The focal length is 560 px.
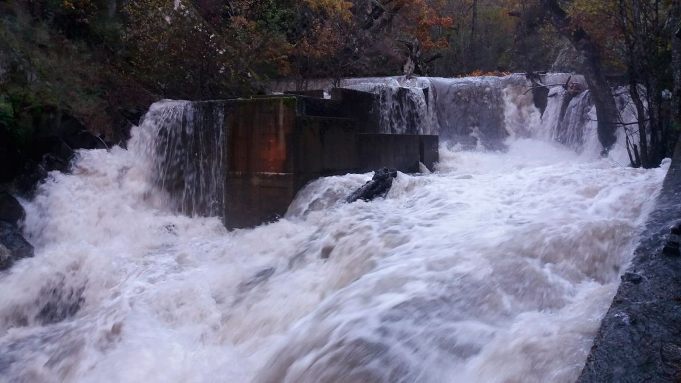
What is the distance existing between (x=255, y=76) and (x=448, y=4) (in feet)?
68.2

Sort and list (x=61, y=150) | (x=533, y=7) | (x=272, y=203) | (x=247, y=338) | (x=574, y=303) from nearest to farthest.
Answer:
(x=574, y=303), (x=247, y=338), (x=272, y=203), (x=61, y=150), (x=533, y=7)

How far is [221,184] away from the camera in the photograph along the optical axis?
8852 millimetres

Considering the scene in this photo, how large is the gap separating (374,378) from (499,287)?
4.42ft

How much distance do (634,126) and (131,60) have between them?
1150cm

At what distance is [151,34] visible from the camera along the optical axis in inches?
506

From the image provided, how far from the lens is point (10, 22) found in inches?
438

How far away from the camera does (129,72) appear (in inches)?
499

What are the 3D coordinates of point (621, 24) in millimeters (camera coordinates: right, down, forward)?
(4325, -2571, 8555)

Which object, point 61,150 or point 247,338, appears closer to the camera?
point 247,338

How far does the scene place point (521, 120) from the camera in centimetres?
1497

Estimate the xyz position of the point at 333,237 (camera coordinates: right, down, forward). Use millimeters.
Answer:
(-73, 511, 6176)

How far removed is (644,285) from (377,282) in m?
1.92

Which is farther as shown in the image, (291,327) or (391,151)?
(391,151)

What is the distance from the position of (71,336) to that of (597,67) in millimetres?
11063

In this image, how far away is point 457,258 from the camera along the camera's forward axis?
4656mm

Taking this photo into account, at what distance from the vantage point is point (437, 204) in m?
6.65

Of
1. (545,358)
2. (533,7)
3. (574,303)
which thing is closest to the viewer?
(545,358)

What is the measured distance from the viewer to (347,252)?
5695 mm

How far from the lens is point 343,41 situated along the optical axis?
18.3 metres

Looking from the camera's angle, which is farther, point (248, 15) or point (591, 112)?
point (248, 15)

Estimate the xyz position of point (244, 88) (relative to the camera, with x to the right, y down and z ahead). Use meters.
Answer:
(-2.21, -2.39, 12.85)

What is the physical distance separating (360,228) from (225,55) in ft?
26.3
